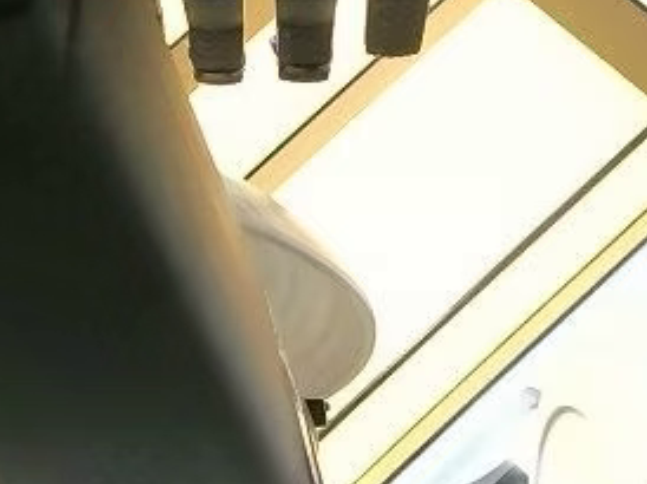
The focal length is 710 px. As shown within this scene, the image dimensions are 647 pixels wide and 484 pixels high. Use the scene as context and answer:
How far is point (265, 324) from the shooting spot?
0.077 metres

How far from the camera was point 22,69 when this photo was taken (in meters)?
0.047

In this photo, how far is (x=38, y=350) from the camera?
6.0 cm

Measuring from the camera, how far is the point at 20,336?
0.059m

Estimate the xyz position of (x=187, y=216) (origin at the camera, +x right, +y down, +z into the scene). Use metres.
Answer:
(-0.012, -0.002, 0.062)

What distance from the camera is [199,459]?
2.91 inches

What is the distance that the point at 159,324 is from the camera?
0.204ft

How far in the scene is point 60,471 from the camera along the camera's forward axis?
0.227 feet

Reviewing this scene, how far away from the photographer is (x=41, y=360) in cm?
6.0

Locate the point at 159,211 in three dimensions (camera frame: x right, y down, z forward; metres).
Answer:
(-0.014, -0.003, 0.058)

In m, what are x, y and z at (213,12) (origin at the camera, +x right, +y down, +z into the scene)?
(-0.023, -0.048, 0.146)

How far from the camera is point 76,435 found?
6.7 centimetres
